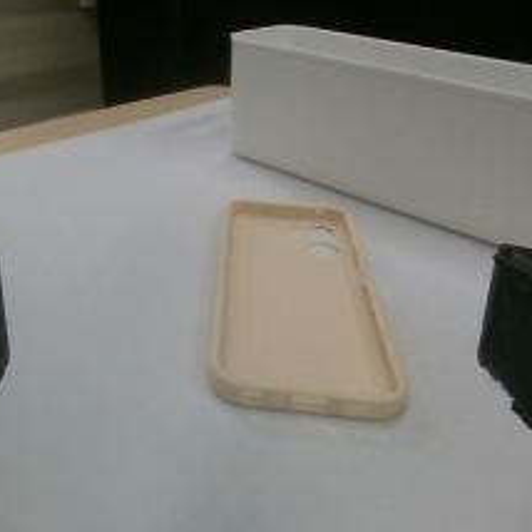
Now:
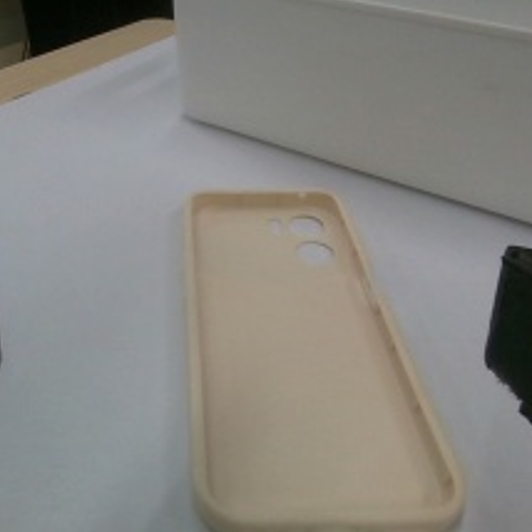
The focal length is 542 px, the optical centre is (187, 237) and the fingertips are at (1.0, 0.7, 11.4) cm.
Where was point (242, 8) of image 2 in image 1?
[283, 67]
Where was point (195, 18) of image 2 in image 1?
[247, 76]
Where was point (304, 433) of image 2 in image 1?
[294, 351]
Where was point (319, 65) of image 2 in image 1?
[340, 113]
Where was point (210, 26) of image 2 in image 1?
[258, 82]
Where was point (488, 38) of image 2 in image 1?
[466, 94]
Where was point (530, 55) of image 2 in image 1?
[499, 108]
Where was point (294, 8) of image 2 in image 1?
[322, 68]
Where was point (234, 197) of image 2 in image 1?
[265, 208]
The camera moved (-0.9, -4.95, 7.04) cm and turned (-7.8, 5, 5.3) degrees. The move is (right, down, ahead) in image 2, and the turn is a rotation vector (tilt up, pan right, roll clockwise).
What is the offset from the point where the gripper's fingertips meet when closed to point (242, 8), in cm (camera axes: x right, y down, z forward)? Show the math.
Same point in image 1: (283, 67)
Lens distortion: small
With the camera's turn undone = (283, 67) rotated by (7.8, -5, -5.3) degrees = (219, -22)
Disparity in y = -22 − 8 = -30 px
Pixels from centre = -22 − 237 = -259 px
Depth = (focal length × move down − pixels from centre × move ahead) / disparity = (542 × (-4.95) − (-259) × 7.04) / (-30) = (-2682.9 − (-1823.36)) / (-30) = -859.54 / (-30) = 28.7 cm
Right of the camera = (x − centre x) × depth / focal length = (242 − 187) × 28.7 / 542 = 2.9 cm
Down from the camera = (y − centre y) × depth / focal length = (8 − 237) × 28.7 / 542 = -12.1 cm
From the fingertips = (right, down, depth) − fingertips = (2.9, -12.1, 28.7) − (1.0, 0.7, 11.4) = (1.9, -12.8, 17.3) cm
Between the fingers? no
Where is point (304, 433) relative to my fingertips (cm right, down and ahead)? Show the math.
Same point in image 1: (294, 351)
Lens distortion: small
With the camera's turn undone = (294, 351) rotated by (7.8, -5, -5.3) degrees = (250, 267)
Disparity in y = 267 − 433 = -166 px
Pixels from centre = 267 − 237 = 30 px
Depth = (focal length × move down − pixels from centre × move ahead) / disparity = (542 × (-4.95) − 30 × 7.04) / (-166) = (-2682.9 − 211.2) / (-166) = -2894.1 / (-166) = 17.4 cm
Right of the camera = (x − centre x) × depth / focal length = (304 − 187) × 17.4 / 542 = 3.8 cm
Down from the camera = (y − centre y) × depth / focal length = (433 − 237) × 17.4 / 542 = 6.3 cm
From the fingertips = (right, down, depth) − fingertips = (3.8, 6.3, 17.4) − (1.0, 0.7, 11.4) = (2.8, 5.6, 6.0) cm
Between the fingers? no
